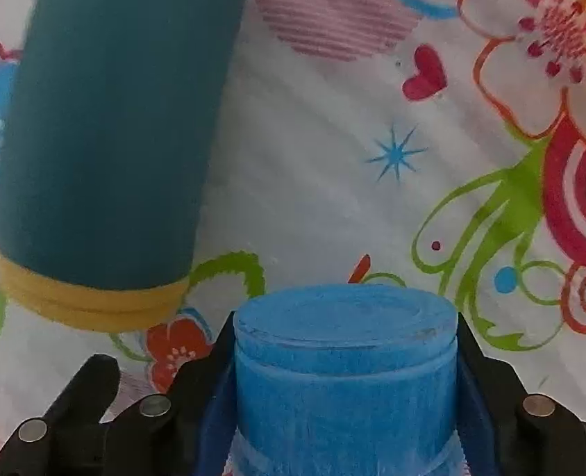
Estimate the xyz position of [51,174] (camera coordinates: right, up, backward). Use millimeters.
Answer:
(-61, 15, -93)

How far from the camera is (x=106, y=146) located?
9.4 cm

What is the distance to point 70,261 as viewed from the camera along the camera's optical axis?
9.7 centimetres

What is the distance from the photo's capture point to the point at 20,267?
0.098 meters

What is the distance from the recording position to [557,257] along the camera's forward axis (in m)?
0.122

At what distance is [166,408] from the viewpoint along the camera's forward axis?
0.079 m

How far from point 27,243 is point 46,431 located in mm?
49

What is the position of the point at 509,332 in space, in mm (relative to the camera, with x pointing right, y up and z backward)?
(73, -33, -131)

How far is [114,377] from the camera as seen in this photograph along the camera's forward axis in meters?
0.129

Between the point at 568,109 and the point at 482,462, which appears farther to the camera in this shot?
the point at 568,109

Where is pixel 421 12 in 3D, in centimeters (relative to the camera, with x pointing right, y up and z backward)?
(3.9, 7.1, -11.6)

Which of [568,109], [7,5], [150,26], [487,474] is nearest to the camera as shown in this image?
[487,474]

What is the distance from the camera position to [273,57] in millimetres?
129

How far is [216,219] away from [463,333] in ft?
0.287

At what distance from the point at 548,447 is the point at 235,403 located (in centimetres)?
6.7

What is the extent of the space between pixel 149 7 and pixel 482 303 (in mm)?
132

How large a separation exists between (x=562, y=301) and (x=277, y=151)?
109mm

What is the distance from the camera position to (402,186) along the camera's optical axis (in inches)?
5.08

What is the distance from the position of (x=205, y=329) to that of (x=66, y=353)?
0.080 m

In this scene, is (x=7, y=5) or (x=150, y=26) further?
(x=7, y=5)

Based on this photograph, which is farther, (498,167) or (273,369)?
(498,167)

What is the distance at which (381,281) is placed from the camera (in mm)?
137

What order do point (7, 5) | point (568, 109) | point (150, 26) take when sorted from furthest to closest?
point (7, 5) → point (568, 109) → point (150, 26)
